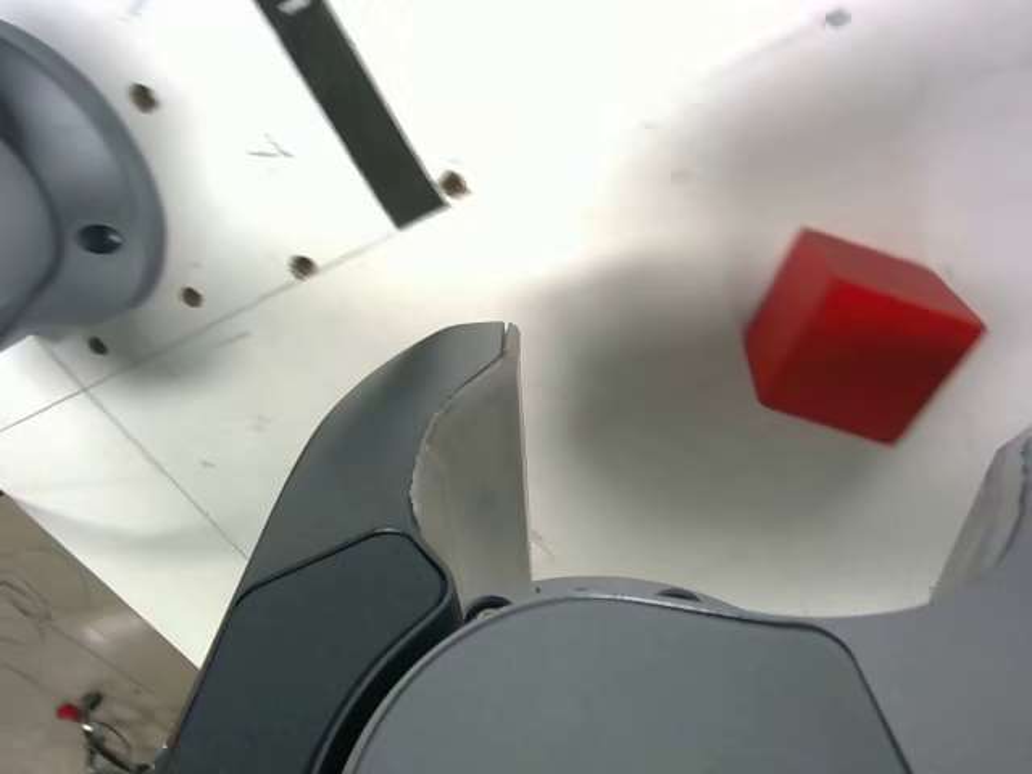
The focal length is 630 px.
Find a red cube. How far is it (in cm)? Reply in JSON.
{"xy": [861, 336], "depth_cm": 15.6}
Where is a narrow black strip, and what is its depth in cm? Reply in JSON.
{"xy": [357, 112], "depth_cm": 18.9}
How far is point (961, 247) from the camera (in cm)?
17.9
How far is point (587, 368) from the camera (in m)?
0.22
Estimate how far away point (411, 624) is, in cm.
6.4
